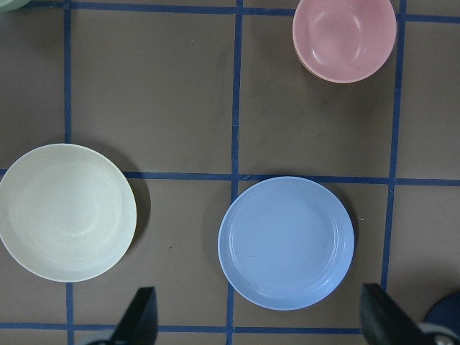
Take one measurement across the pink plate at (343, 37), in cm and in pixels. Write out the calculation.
True span ≈ 13.0 cm
Edges: (294, 41), (394, 41)
Span in the image = 394 - 294 = 100 px
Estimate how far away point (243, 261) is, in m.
0.510
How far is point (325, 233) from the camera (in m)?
0.510
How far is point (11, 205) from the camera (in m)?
0.481
